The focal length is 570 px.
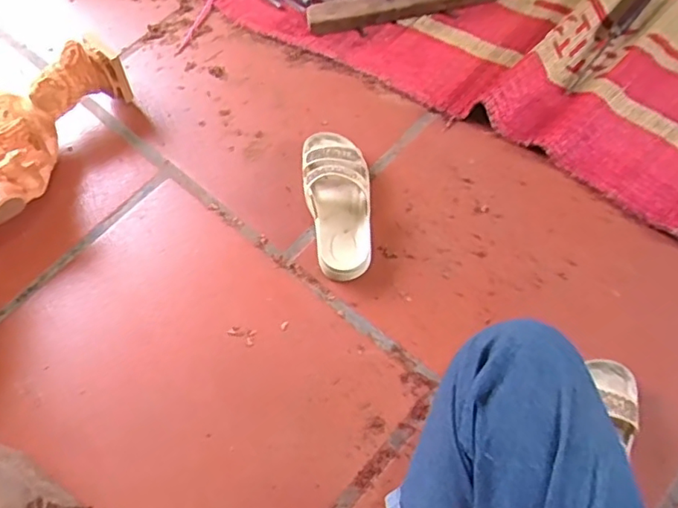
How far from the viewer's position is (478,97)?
2.782ft

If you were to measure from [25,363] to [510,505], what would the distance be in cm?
62.8

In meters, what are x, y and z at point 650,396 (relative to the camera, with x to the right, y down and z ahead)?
(0.349, 0.160, 0.674)

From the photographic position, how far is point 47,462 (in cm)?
67.4

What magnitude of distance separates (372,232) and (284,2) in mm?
481

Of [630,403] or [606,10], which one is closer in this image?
[630,403]

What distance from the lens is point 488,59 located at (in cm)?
92.0

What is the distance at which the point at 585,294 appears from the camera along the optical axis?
2.413 feet

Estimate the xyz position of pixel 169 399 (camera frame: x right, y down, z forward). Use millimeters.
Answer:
(-211, 181, 696)

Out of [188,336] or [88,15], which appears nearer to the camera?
[188,336]

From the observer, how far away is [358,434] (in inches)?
26.39

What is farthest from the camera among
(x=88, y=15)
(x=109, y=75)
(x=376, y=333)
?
(x=88, y=15)

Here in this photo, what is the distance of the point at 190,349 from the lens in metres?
0.72

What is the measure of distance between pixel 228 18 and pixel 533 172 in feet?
1.93

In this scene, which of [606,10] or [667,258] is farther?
[606,10]

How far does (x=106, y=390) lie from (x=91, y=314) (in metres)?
0.11

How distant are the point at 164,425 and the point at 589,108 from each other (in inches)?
28.21

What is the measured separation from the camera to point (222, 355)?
72.2 centimetres

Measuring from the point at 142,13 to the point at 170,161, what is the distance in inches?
13.74

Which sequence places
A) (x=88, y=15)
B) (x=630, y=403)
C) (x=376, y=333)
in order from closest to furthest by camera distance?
(x=630, y=403) → (x=376, y=333) → (x=88, y=15)

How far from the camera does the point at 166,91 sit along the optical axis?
3.087 feet

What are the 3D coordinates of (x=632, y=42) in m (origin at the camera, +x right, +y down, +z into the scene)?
(0.422, -0.305, 0.862)

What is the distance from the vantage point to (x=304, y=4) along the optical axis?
3.233 feet
